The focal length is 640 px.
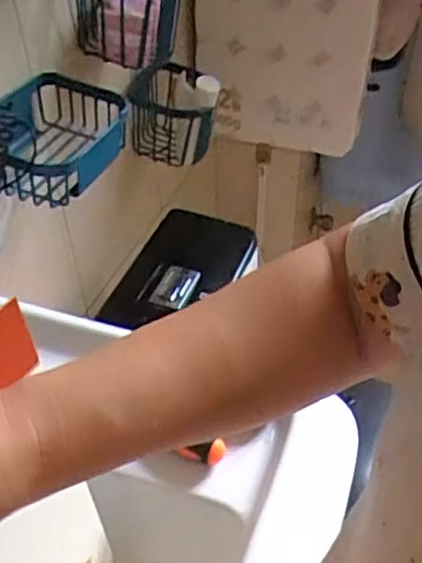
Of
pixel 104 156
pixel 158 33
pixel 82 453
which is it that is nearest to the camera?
pixel 82 453

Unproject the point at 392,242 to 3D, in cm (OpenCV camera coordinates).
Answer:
(9.1, -1.8, 32.1)

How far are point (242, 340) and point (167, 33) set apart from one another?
2.105 feet

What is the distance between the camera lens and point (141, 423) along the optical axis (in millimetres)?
294

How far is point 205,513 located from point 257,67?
831 mm

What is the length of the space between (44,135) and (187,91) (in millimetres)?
278

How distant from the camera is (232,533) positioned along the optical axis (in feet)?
1.663

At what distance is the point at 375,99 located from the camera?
138.3cm

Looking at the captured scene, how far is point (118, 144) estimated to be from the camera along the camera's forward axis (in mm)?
764

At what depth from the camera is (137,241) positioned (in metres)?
1.321

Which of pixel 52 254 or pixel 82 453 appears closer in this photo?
pixel 82 453

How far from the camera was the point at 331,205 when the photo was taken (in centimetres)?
169.8

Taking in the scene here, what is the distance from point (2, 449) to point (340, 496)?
35.2 cm

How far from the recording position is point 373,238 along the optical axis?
13.09 inches

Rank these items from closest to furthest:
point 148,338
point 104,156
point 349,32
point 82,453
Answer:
point 82,453
point 148,338
point 104,156
point 349,32

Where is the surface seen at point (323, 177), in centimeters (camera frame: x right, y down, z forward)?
(29.0, -25.6, 166.9)

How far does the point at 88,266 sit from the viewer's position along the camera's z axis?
127.3cm

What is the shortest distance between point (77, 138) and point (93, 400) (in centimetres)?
58.1

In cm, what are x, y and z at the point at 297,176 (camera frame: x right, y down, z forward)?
(20.2, -23.2, 151.0)

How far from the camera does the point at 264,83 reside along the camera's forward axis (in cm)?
115.1

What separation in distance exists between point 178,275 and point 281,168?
63.6cm

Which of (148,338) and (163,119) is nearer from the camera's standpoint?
(148,338)

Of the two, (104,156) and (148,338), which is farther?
(104,156)
